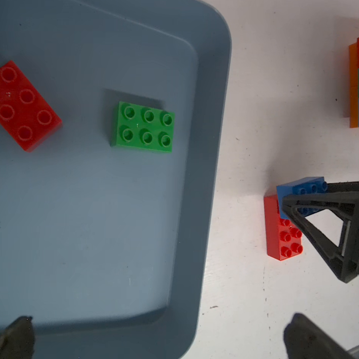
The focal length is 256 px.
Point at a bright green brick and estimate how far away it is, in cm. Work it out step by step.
Location: (144, 128)
Endpoints: (113, 123), (174, 130)
Size in the image = √((174 - 113)² + (130 - 123)²) = 61 px
True size ≈ 4.9 cm
Distance = focal length · true size / size in the image = 256 · 4.9 / 61 = 20.6 cm
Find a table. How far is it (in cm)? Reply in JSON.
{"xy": [275, 77], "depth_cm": 27.8}
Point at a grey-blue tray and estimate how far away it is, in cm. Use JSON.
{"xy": [77, 234], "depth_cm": 21.2}
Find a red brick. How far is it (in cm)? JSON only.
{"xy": [16, 105], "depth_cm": 17.1}
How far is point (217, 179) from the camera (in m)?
0.259
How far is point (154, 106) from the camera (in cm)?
22.9
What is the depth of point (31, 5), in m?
0.189
